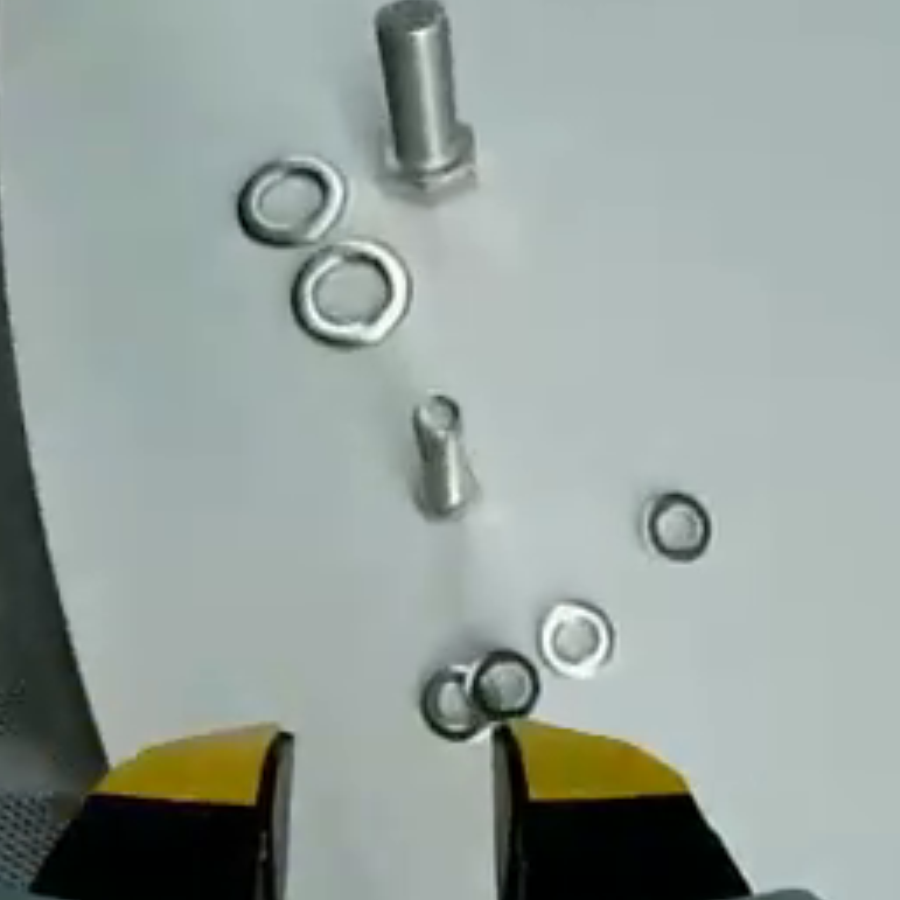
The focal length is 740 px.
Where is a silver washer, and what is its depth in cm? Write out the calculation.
Pixel: (348, 330)
Endpoints: (295, 292), (407, 292)
Size in the image = 407 - 295 = 112 px
Real size ≈ 3.3 cm
Distance = focal length · real size / size in the image = 740 · 3.3 / 112 = 21.8 cm
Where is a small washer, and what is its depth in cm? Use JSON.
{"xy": [572, 628], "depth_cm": 17.5}
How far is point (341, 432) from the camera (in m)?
0.203
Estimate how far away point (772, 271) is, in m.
0.202
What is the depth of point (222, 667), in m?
0.183
